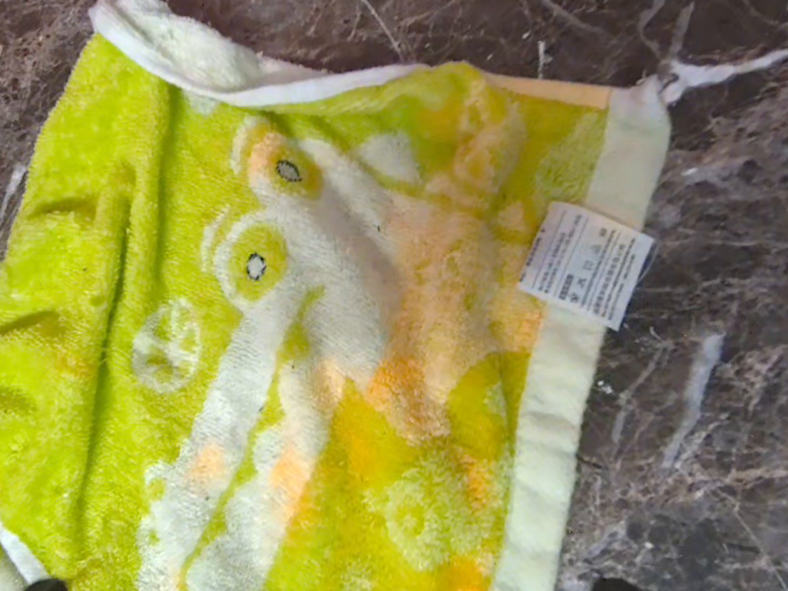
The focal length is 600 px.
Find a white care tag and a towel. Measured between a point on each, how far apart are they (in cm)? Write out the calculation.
White care tag: at (588, 254), depth ≈ 19.9 cm
Towel: at (251, 420), depth ≈ 20.6 cm
Gap in the image plane ≈ 12.5 cm
Depth gap = 20.6 − 19.9 = 0.7 cm
Total distance = √(gap in the image plane² + depth gap²) = √(12.5² + 0.7²) = 12.5 cm
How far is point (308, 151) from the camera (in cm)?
22.0
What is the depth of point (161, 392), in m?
0.216
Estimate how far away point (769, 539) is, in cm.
17.7
